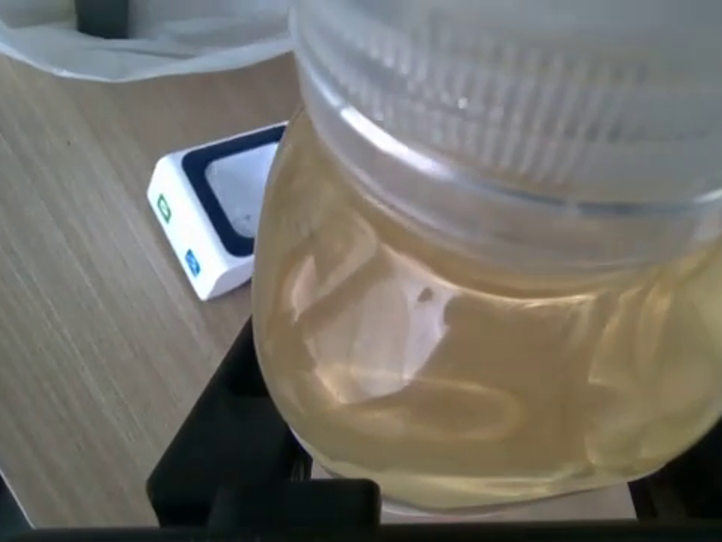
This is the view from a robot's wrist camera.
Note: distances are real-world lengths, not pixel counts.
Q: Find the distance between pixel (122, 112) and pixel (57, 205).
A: ~9.5 cm
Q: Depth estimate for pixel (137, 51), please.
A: ~40.1 cm
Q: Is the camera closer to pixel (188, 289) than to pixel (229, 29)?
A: Yes
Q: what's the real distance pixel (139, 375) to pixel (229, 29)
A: ~31.5 cm
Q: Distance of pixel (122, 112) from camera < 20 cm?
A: No
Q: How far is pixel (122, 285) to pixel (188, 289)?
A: ~4.3 cm
